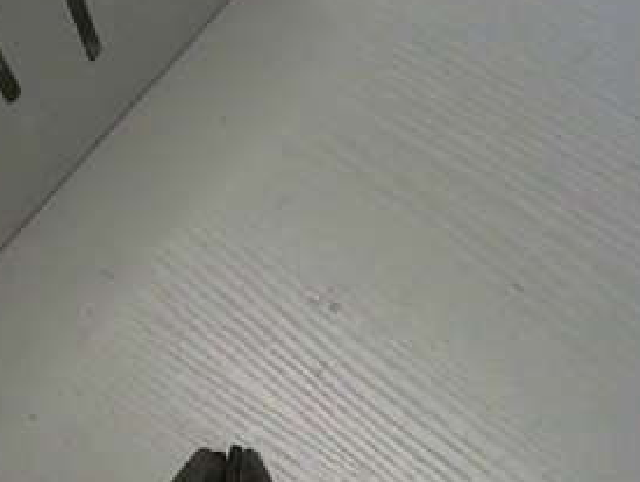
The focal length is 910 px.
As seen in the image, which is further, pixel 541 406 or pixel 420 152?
pixel 420 152

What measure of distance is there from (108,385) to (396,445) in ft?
0.302

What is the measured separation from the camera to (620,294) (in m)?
0.293

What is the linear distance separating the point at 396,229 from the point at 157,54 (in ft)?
0.335

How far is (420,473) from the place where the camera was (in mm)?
269

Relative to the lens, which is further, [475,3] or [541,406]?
[475,3]

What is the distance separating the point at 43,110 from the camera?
0.922 ft

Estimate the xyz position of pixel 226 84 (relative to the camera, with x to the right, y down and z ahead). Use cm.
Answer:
(-3.3, -5.4, 33.0)

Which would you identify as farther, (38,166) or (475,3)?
(475,3)

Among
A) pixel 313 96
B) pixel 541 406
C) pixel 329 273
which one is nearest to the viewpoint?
pixel 541 406

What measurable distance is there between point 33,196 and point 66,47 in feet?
0.174

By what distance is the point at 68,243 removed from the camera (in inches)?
11.96

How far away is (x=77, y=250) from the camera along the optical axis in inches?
11.93

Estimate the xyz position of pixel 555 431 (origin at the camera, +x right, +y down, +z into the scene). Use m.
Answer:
(0.071, 0.058, 0.274)

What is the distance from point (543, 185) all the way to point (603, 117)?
34 millimetres

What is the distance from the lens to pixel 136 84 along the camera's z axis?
320 millimetres

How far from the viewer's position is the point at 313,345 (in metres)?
0.287

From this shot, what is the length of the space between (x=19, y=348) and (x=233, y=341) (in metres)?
0.070

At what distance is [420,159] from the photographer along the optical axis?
31.6cm

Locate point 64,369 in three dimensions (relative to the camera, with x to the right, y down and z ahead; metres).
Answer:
(-0.082, 0.041, 0.285)

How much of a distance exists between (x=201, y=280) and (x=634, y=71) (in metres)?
0.165

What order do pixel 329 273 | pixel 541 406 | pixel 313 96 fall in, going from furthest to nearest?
pixel 313 96 > pixel 329 273 > pixel 541 406

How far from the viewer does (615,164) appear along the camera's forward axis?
1.030ft
